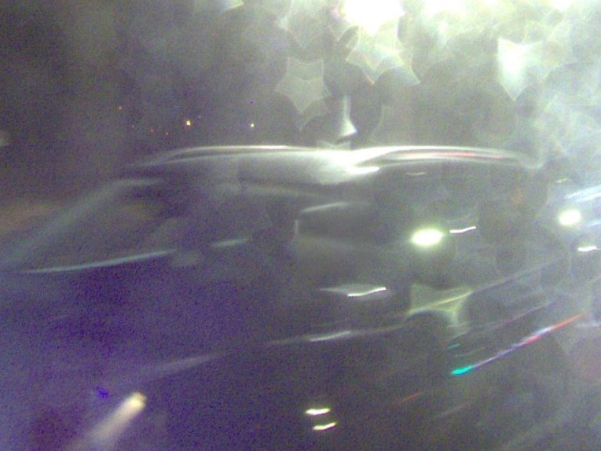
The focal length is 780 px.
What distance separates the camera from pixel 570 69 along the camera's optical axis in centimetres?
2095

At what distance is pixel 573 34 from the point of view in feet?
60.9

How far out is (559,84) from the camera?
21069mm

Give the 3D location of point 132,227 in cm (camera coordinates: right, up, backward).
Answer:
(-72, -1, -325)

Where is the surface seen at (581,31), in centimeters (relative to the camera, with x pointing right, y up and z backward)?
(718, 483, -2075)

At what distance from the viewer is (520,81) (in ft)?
72.1

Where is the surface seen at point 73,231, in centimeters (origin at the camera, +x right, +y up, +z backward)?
(-96, -3, -321)

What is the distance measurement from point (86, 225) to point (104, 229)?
0.41ft

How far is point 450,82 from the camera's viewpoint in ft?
104

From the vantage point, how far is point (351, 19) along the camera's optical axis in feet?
113

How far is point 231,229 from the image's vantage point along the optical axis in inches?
152

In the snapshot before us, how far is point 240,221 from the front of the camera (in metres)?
3.77

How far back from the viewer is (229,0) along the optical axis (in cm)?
2691

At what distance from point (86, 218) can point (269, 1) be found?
28.0 meters
